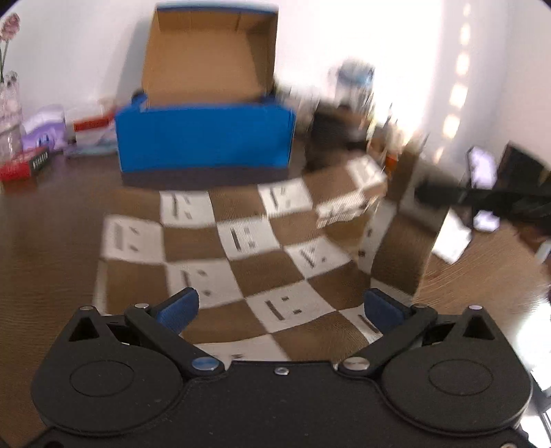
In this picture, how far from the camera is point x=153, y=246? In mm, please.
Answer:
220 mm
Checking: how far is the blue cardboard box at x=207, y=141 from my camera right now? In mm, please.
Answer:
379 mm
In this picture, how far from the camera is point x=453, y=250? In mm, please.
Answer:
288 mm
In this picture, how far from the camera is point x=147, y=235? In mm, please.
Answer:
226 mm
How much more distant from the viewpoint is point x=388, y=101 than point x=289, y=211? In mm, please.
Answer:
450 mm
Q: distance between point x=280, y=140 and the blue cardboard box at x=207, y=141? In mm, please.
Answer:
121 mm
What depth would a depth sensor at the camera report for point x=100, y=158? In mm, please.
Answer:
411 mm
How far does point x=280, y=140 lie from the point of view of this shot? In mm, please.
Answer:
410 mm
